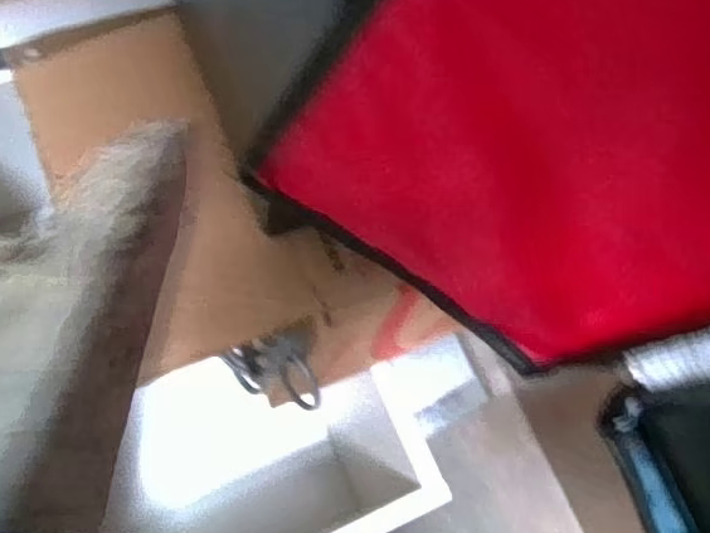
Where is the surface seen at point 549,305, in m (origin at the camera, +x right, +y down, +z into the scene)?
(0.084, 0.016, 0.342)

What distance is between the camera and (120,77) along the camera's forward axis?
0.554m

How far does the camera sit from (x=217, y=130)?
1.794 feet

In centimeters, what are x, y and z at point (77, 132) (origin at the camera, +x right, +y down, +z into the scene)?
(-18.4, -9.0, 54.7)

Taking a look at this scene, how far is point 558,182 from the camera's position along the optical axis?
28.8 cm

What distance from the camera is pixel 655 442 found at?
35.2 cm

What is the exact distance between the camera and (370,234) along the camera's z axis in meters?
0.402

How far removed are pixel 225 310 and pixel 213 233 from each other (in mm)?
51

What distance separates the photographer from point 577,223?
11.70 inches

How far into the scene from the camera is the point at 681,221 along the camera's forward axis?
0.261m

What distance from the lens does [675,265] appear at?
27.5 centimetres

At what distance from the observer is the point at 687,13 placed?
21.0 cm

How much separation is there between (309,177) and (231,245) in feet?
0.456

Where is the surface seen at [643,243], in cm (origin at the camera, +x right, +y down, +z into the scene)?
(10.3, -0.8, 28.0)
